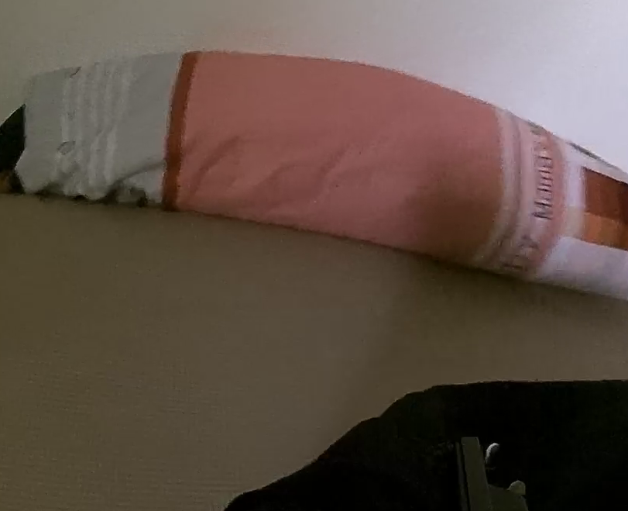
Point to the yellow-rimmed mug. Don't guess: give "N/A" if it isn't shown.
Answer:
N/A
please estimate depth for the tan bed at (81, 382)
(Unit: centimeters)
Don't guess: give "N/A" if it isn't shown.
Answer:
around 25.7 cm
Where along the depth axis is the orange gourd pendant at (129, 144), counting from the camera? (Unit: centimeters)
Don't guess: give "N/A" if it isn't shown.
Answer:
N/A
